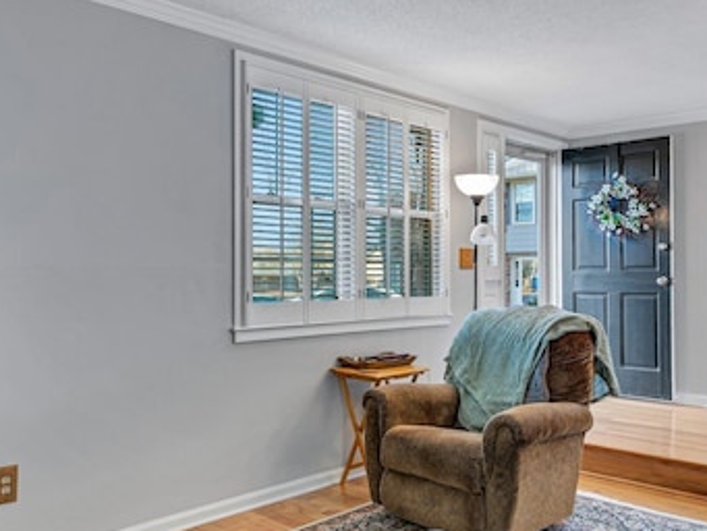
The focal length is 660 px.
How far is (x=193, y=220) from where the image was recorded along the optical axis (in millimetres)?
3177

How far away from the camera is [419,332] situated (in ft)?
14.2

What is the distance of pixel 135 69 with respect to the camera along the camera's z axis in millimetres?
3023

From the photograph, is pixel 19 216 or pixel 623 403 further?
pixel 623 403

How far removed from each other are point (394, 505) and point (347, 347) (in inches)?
41.3

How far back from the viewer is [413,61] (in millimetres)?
3889

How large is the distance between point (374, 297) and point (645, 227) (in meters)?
2.73

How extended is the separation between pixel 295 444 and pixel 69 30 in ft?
7.43

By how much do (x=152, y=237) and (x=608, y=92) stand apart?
326 centimetres

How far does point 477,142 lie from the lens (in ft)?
15.7

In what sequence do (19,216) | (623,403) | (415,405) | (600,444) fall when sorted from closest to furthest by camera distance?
(19,216) < (415,405) < (600,444) < (623,403)

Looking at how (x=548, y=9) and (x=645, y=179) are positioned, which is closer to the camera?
(x=548, y=9)

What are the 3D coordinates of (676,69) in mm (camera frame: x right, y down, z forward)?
(1980, -1195, 4047)

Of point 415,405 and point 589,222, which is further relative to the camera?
point 589,222

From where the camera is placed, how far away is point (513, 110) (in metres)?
5.05

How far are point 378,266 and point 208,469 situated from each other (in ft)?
5.11

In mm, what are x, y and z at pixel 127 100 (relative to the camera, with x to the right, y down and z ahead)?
(-999, -727, 2986)

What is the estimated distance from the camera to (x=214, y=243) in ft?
10.6

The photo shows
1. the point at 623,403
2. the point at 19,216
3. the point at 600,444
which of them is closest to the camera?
the point at 19,216

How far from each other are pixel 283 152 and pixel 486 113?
198 centimetres

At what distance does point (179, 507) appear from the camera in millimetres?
3083

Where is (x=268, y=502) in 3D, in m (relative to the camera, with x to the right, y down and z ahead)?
(-0.44, 1.23, 3.40)

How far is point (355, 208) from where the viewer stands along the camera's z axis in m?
3.87
